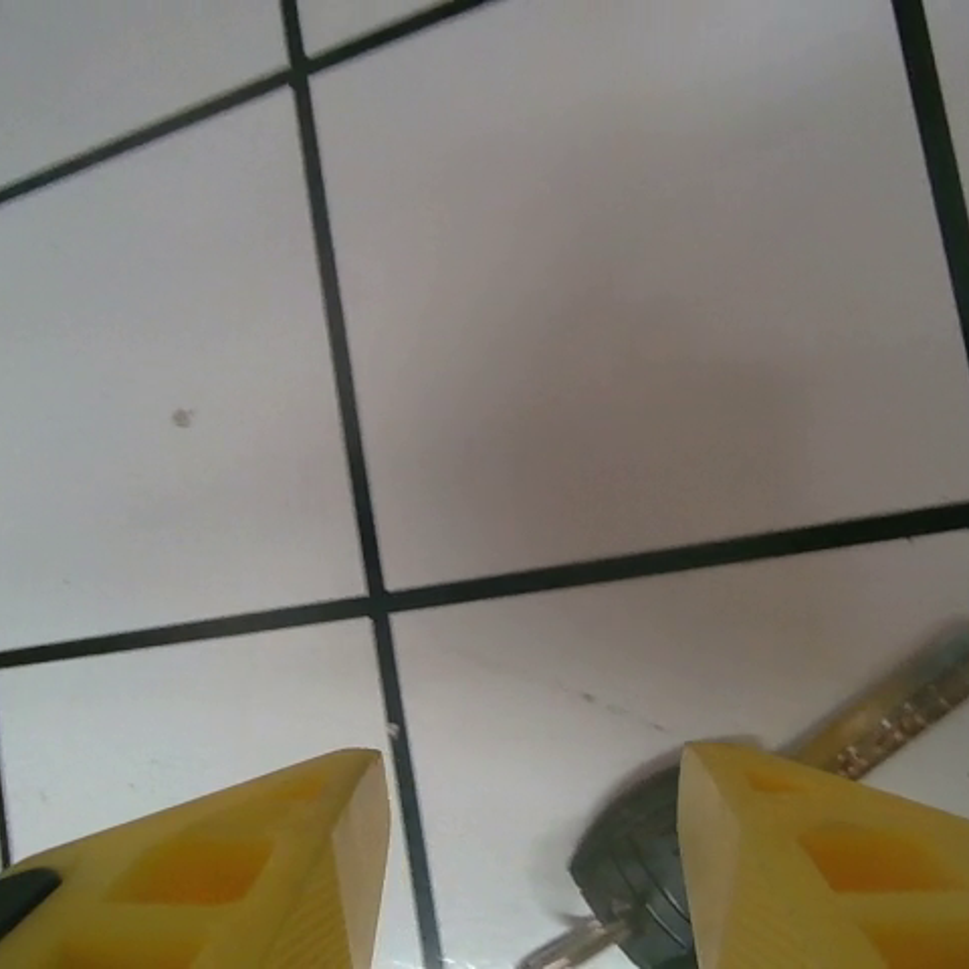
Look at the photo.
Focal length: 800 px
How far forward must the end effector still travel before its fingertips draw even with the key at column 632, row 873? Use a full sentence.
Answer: The approach depth from the fingertips to the key at column 632, row 873 is about 1.6 cm.
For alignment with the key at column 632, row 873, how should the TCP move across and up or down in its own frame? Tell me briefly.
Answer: The gripper should go 1.6 cm right and 3.6 cm down.
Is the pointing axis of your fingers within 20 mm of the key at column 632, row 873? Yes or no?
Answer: no
